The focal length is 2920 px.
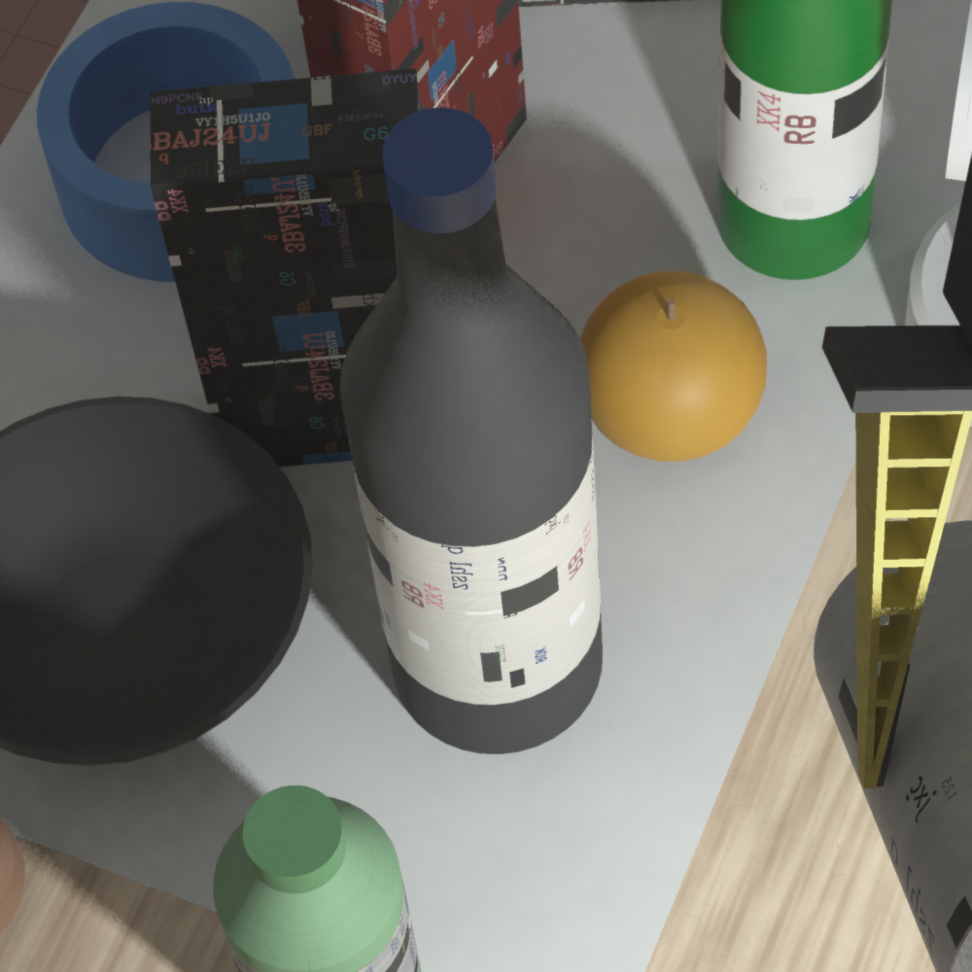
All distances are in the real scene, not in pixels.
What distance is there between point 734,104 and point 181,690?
28.9 cm

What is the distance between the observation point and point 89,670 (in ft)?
3.445

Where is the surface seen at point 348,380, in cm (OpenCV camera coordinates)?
(-4.2, -3.2, 88.1)

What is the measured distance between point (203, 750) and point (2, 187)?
10.53 inches

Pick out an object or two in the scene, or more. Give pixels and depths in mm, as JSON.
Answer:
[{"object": "bottle", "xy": [313, 889], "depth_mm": 881}]

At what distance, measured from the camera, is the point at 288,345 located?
102.3 cm

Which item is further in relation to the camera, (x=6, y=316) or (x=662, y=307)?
(x=6, y=316)

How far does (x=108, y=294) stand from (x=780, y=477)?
0.893 ft

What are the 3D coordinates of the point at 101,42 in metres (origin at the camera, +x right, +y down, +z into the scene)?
(-0.150, -0.173, 1.140)

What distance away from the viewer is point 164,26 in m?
1.142

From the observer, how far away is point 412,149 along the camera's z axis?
2.590 feet

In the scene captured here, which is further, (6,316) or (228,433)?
(6,316)

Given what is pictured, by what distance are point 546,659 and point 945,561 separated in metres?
0.314

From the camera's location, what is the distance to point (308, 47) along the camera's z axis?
3.443ft

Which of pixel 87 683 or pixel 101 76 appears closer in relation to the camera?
pixel 87 683

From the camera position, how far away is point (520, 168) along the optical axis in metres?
1.157

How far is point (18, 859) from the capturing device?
983 mm

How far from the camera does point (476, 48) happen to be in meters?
1.090
